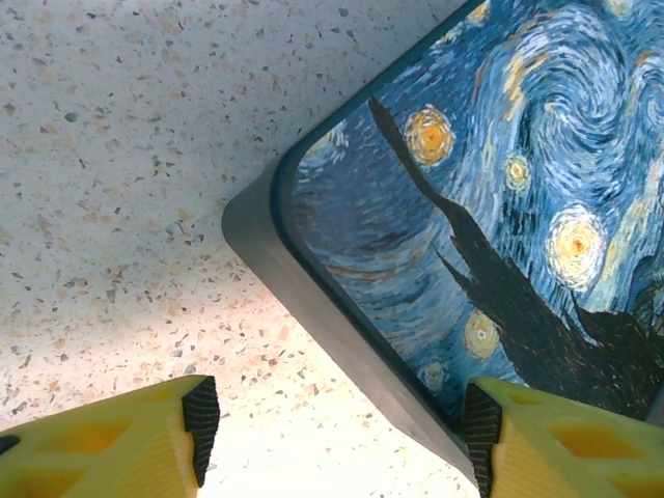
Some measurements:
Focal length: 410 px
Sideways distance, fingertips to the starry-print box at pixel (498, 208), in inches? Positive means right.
1.5
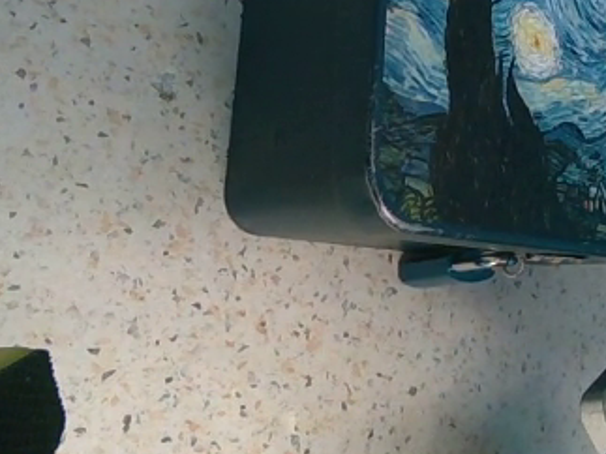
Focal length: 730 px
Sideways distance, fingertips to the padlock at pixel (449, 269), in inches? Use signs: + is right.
0.5
